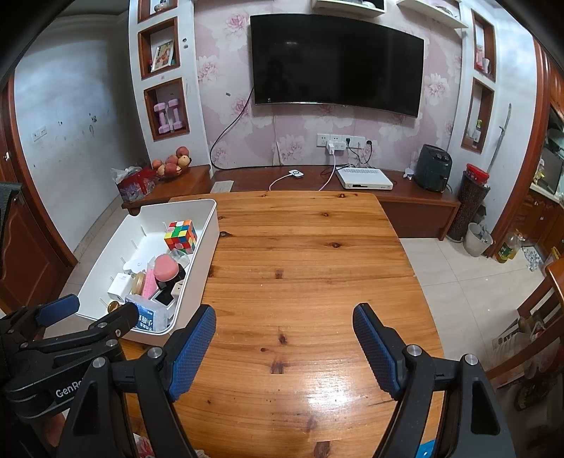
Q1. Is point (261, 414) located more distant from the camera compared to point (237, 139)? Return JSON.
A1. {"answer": false}

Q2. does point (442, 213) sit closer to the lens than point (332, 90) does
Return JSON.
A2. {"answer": false}

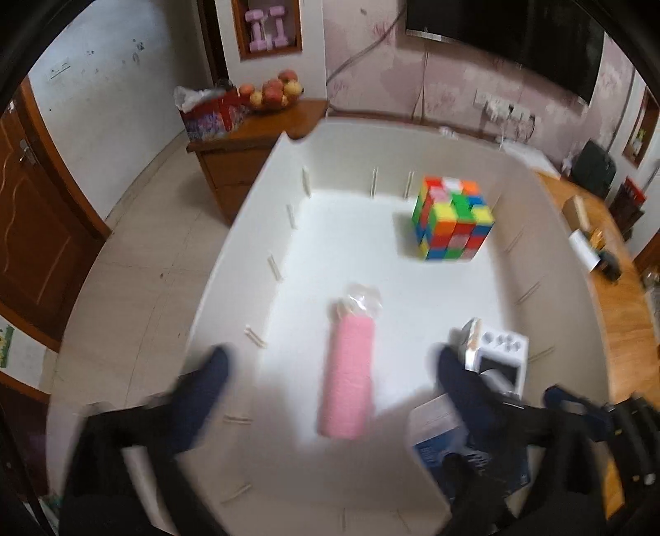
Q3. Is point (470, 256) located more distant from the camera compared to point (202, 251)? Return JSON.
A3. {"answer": false}

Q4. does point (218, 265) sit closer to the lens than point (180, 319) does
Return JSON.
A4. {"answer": true}

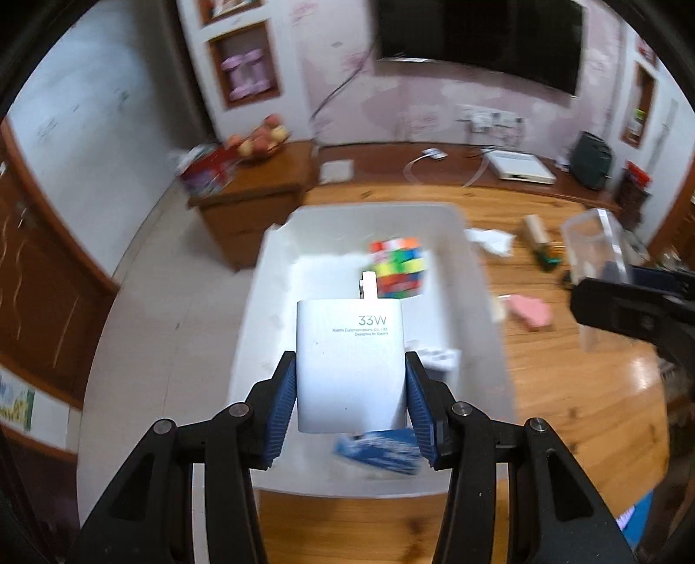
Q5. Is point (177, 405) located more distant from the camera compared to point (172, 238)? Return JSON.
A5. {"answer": false}

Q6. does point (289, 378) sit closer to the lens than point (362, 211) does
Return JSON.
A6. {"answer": true}

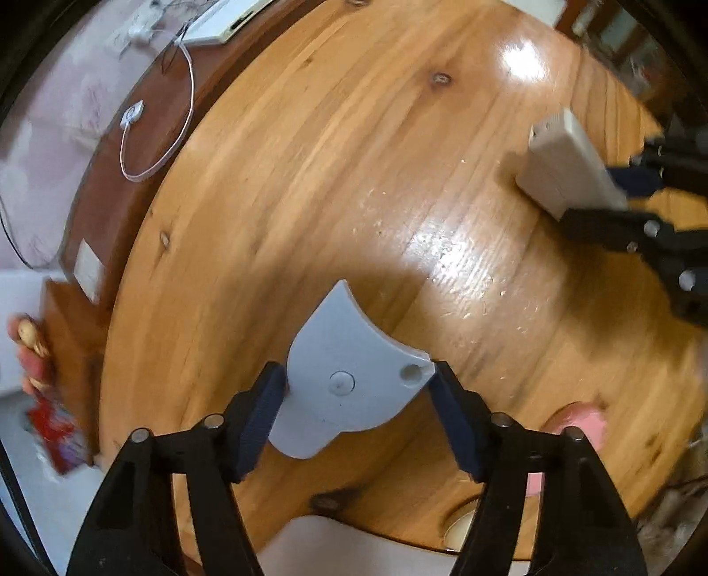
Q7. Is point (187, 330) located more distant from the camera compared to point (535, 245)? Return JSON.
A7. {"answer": true}

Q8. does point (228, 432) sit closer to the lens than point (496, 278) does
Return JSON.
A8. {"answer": true}

